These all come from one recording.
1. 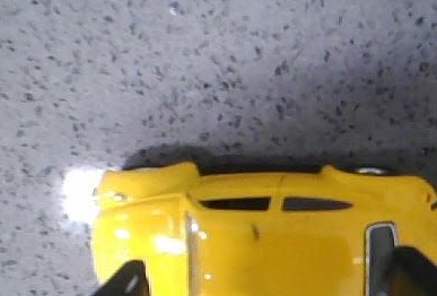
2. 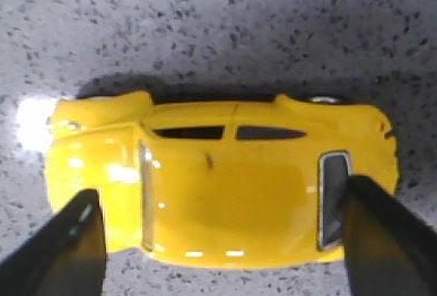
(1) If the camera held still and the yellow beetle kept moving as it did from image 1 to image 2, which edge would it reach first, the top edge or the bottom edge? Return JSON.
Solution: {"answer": "the top edge"}
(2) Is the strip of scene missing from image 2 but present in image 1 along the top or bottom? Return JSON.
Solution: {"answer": "top"}
